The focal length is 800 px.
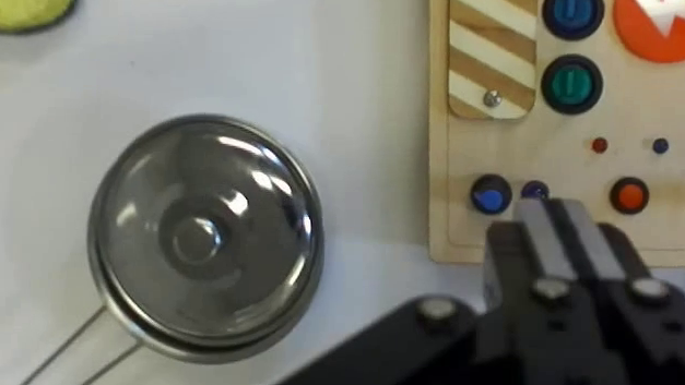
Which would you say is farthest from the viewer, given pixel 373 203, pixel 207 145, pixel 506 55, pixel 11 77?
pixel 11 77

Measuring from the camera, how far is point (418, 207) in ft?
1.125

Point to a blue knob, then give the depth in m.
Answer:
[492,195], 0.293 m

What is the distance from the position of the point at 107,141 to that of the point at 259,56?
0.257ft

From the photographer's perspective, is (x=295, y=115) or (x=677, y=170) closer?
(x=677, y=170)

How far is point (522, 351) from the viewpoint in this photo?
109 mm

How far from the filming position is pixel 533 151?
305 millimetres

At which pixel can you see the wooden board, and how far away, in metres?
[622,84], 0.296 metres

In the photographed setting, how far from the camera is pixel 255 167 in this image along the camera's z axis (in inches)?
12.67

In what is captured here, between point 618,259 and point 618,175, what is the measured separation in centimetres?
17.1

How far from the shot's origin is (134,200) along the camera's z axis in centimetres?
33.3

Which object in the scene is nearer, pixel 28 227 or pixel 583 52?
pixel 583 52

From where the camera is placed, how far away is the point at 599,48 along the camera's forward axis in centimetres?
29.5

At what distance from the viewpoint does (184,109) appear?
0.356 metres

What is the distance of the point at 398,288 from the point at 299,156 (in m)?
0.071

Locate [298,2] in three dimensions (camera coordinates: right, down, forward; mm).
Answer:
(-18, -82, 344)

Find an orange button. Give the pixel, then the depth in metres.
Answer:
(629, 195), 0.298 metres

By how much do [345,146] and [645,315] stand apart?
23.3cm

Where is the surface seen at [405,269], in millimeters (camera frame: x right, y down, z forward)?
(28, 33, 347)

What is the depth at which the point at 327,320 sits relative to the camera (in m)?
0.354
